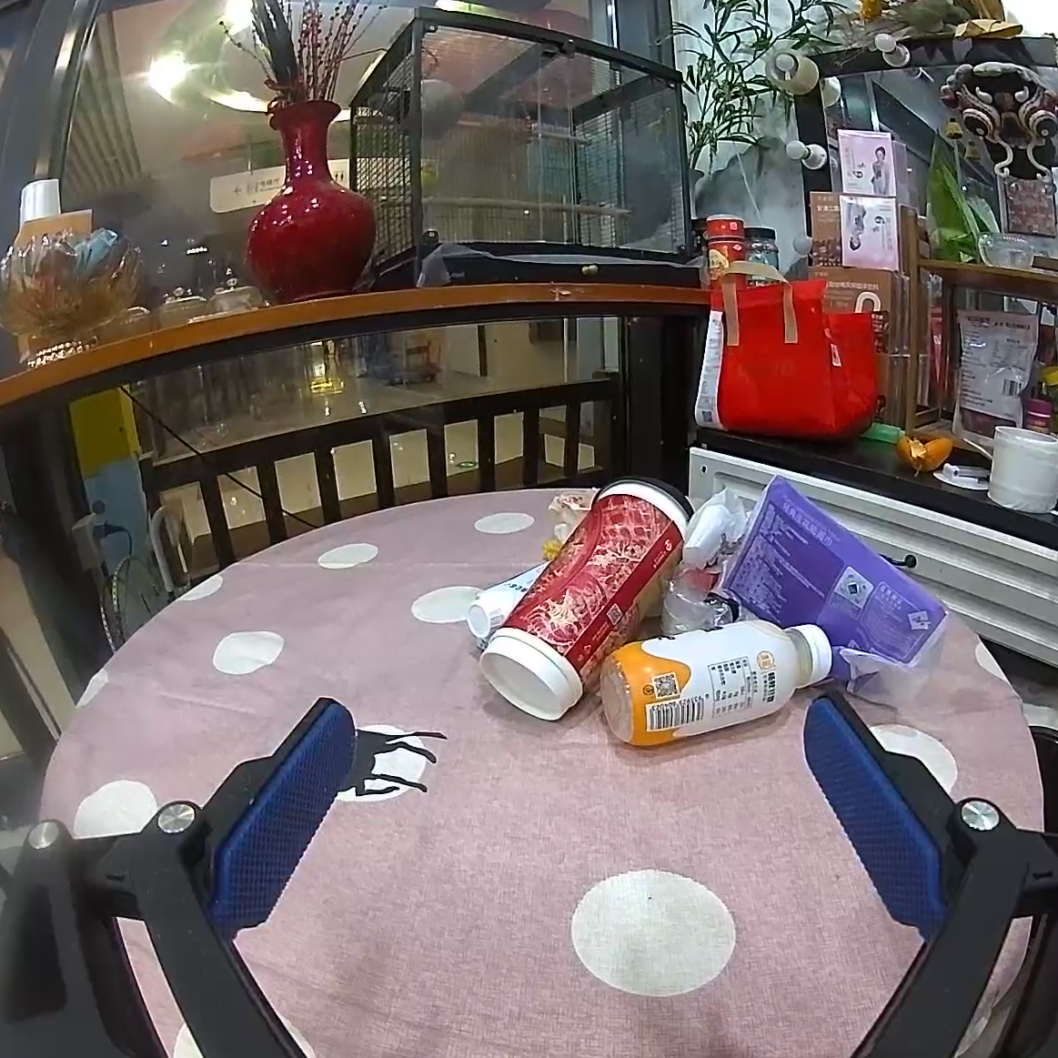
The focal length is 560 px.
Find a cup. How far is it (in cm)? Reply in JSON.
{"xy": [589, 587], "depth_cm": 33.7}
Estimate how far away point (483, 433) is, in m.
1.382
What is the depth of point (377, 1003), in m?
0.157
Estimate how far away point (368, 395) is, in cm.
122.1
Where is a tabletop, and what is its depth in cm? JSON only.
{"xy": [489, 887], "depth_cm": 22.0}
